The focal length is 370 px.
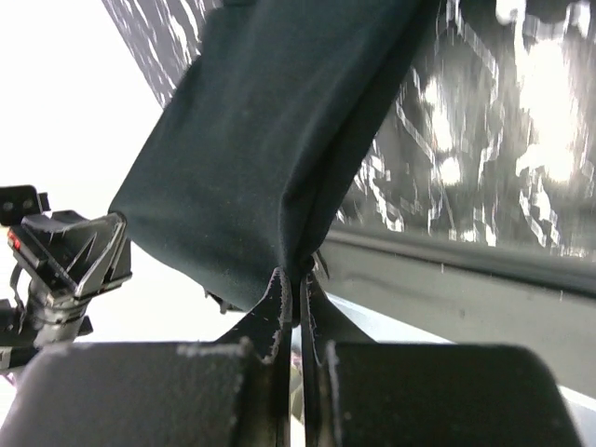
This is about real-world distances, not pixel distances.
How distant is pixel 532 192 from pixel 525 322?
14.0 cm

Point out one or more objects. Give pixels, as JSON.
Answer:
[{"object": "dark fabric", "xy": [279, 140]}]

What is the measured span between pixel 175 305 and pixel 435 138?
73.0 cm

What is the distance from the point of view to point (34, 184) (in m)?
0.668

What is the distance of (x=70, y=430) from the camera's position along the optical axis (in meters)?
0.030

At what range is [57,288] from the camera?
1.066 feet

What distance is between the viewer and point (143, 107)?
0.760 m

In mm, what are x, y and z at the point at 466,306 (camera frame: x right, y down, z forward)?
(174, 84, 384)

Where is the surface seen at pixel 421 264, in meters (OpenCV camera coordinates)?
(0.131, 0.040, 0.400)

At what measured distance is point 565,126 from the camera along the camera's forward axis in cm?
22.2

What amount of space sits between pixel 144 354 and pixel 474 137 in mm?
289

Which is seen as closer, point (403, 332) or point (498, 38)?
point (498, 38)

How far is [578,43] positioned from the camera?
0.196 metres

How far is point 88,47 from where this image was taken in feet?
2.260

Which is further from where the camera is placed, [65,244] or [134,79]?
[134,79]

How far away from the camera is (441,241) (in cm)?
36.0

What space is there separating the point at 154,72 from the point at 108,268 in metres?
0.456

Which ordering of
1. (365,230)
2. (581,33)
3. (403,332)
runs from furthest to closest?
1. (403,332)
2. (365,230)
3. (581,33)
